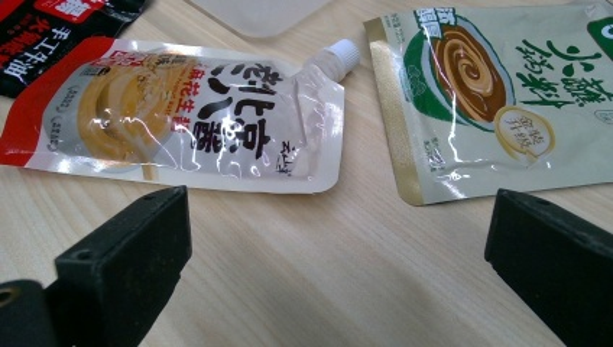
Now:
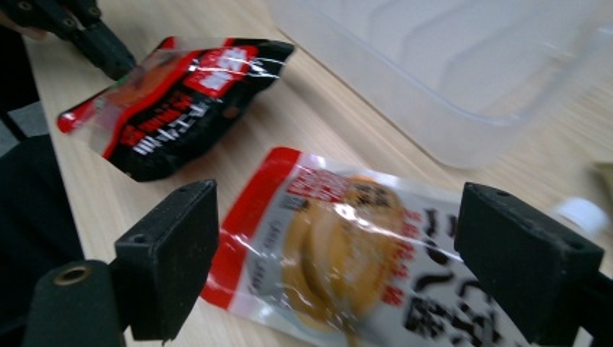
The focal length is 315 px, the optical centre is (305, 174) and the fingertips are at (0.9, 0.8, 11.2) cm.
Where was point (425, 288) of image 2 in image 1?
[209, 114]
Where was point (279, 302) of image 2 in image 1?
[78, 151]
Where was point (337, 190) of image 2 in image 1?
[140, 58]
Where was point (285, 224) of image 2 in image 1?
[83, 86]
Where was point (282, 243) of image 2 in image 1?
[79, 101]
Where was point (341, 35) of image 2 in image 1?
out of view
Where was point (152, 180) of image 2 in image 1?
out of view
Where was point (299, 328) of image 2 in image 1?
[100, 169]
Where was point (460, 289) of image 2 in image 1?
[235, 109]
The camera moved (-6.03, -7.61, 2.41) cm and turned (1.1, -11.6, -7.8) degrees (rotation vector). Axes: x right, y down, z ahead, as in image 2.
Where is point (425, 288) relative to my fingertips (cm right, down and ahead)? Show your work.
In image 1: (209, 114)
Lens distortion: small
Corrected for the turn = (209, 114) rotated by (-1.1, 11.6, 7.8) degrees = (284, 115)
Parallax in y = 115 - 288 = -173 px
Pixels from centre = 115 - 174 = -59 px
Depth = (focal length * move down - pixels from centre * move ahead) / parallax = (315 * (-7.61) - (-59) * 2.41) / (-173) = (-2397.15 - (-142.19)) / (-173) = -2254.96 / (-173) = 13.0 cm
Right of the camera = (x - centre x) * depth / focal length = (425 - 305) * 13.0 / 315 = 5.0 cm
Down from the camera = (y - centre y) * depth / focal length = (288 - 174) * 13.0 / 315 = 4.7 cm
From the fingertips = (right, down, depth) - fingertips = (5.0, 4.7, 13.0) - (0.9, 0.8, 11.2) = (4.1, 3.9, 1.8) cm
Between the fingers? no
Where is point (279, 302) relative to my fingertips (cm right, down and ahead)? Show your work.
In image 1: (78, 151)
Lens distortion: small
Corrected for the turn = (78, 151) rotated by (-1.1, 11.6, 7.8) degrees = (168, 136)
Parallax in y = 136 - 302 = -166 px
Pixels from centre = 136 - 174 = -38 px
Depth = (focal length * move down - pixels from centre * move ahead) / parallax = (315 * (-7.61) - (-38) * 2.41) / (-166) = (-2397.15 - (-91.58)) / (-166) = -2305.57 / (-166) = 13.9 cm
Right of the camera = (x - centre x) * depth / focal length = (279 - 305) * 13.9 / 315 = -1.1 cm
Down from the camera = (y - centre y) * depth / focal length = (302 - 174) * 13.9 / 315 = 5.6 cm
From the fingertips = (right, down, depth) - fingertips = (-1.1, 5.6, 13.9) - (0.9, 0.8, 11.2) = (-2.0, 4.8, 2.7) cm
Between the fingers? no
